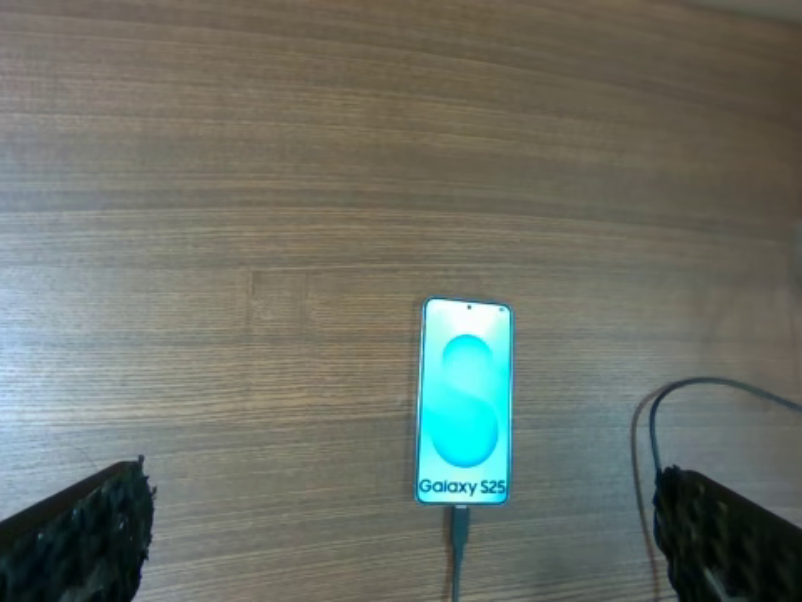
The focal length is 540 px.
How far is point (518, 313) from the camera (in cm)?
42.7
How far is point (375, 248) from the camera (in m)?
0.405
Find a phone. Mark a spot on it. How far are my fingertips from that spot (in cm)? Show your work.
Where the fingertips would meet: at (408, 494), depth ≈ 9.5 cm
Phone: at (466, 333), depth ≈ 40.3 cm
Forward = object depth − fingertip depth = 40.3 − 9.5 = 30.8 cm
Right of the fingertips ≈ 4.0 cm
Down from the fingertips ≈ -1.1 cm
Straight-line distance = √(forward² + right² + down²) = √(30.8² + 4.0² + (-1.1)²) = 31.1 cm
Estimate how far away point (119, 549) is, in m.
0.086
